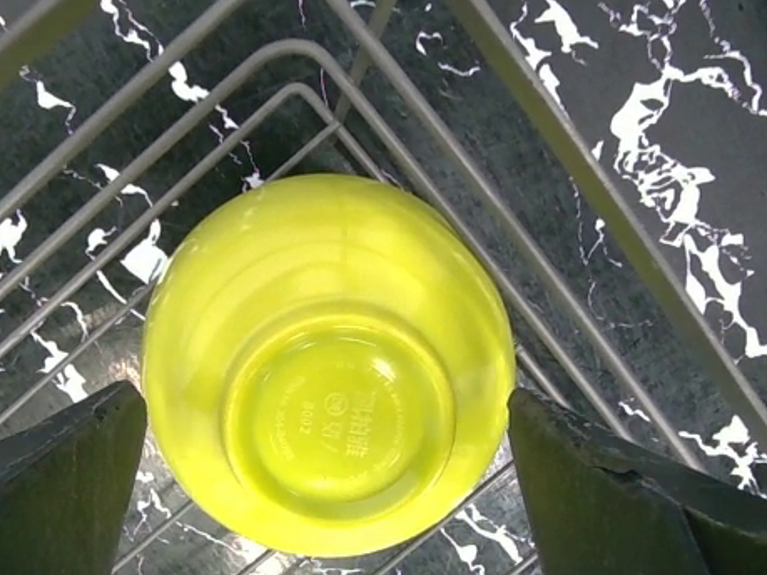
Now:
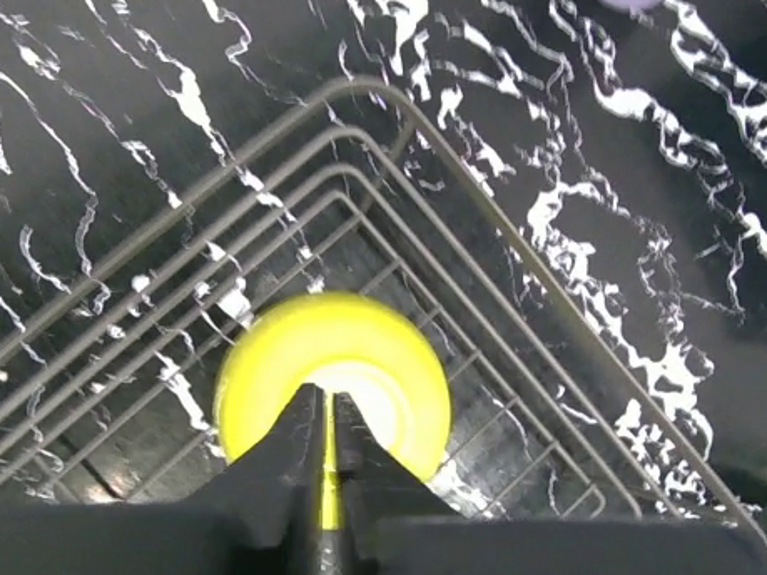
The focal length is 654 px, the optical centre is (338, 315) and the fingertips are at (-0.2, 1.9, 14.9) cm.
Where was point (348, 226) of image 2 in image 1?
[316, 139]
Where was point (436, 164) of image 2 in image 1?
[462, 34]
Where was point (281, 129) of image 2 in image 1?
out of view
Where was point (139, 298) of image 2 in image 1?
out of view
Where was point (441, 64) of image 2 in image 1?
out of view
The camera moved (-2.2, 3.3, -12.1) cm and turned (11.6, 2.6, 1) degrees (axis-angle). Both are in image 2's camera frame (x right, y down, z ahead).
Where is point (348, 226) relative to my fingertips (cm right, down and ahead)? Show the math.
Match in image 1: (316, 139)
Lens distortion: small
Corrected for the turn = (316, 139) rotated by (-11.6, -2.6, -1) degrees = (285, 276)
Parallax in x = 285 - 348 = -63 px
Pixels from centre = 285 - 338 = -53 px
Depth = (focal length * move right - pixels from centre * move ahead) / parallax = (654 * (-2.2) - (-53) * (-12.1)) / (-63) = (-1438.8 - 641.3) / (-63) = -2080.1 / (-63) = 33.0 cm
Right of the camera = (x - centre x) * depth / focal length = (348 - 338) * 33.0 / 654 = 0.5 cm
Down from the camera = (y - centre y) * depth / focal length = (226 - 315) * 33.0 / 654 = -4.5 cm
Offset = (right, down, depth) - fingertips = (0.5, -4.5, 33.0) - (-0.2, 1.9, 14.9) = (0.7, -6.4, 18.1) cm
If I closed now, would that point be between the fingertips? no
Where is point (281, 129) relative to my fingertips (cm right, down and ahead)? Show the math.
Match in image 1: out of view, so can't triangulate
Depth ≈ 34.1 cm
Right of the camera = (x - centre x) * depth / focal length = (281 - 338) * 34.1 / 654 = -3.0 cm
Down from the camera = (y - centre y) * depth / focal length = (129 - 315) * 34.1 / 654 = -9.7 cm
Offset = (right, down, depth) - fingertips = (-3.0, -9.7, 34.1) - (-0.2, 1.9, 14.9) = (-2.8, -11.6, 19.2) cm
If I closed now, would that point be between the fingertips? no
